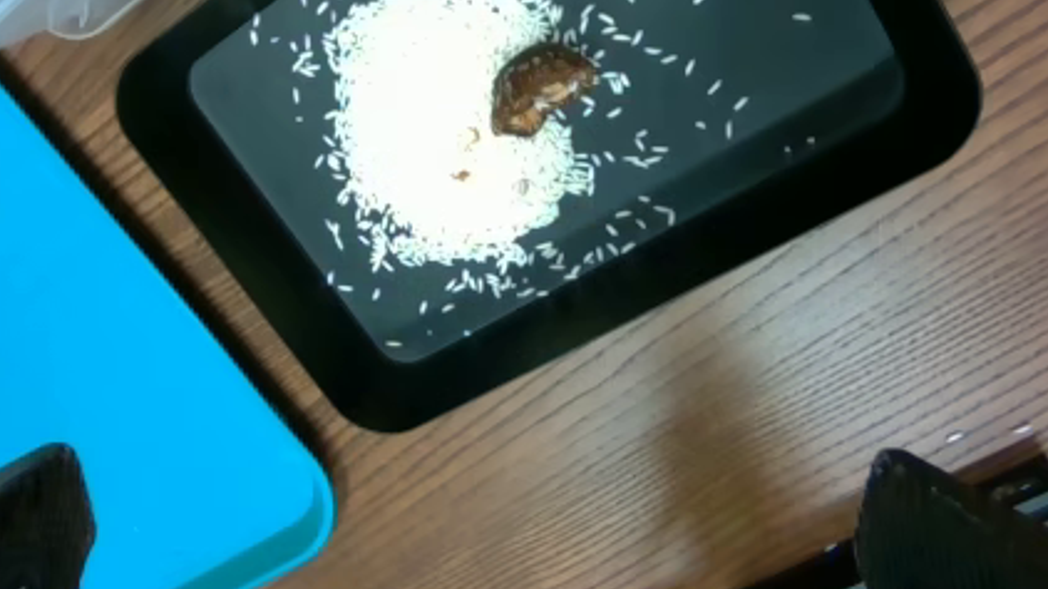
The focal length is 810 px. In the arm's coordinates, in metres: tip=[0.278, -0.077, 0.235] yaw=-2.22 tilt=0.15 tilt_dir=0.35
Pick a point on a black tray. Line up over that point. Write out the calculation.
Black tray: at (860, 75)
Going straight down, the gripper lands at: (549, 90)
Gap right in the image ≈ 0.116 m
Gap up in the image ≈ 0.005 m
Image right, in the arm's axes = (cos(yaw), sin(yaw)) = (cos(-2.22), sin(-2.22)) = (-0.605, -0.797)
Image up, in the arm's axes = (-sin(yaw), cos(yaw)) = (0.797, -0.605)
Move = gap right · image right + gap up · image up = 0.116 · (-0.605, -0.797) + 0.005 · (0.797, -0.605) = (-0.066, -0.095) m
Target = tip + move = (0.278, -0.077) + (-0.066, -0.095) = (0.212, -0.172) m
Distance to move = √((-0.066)² + (-0.095)²) = 0.116 m
Lined up before the move (within 0.02 m)? 0.116 ≥ 0.02, so no
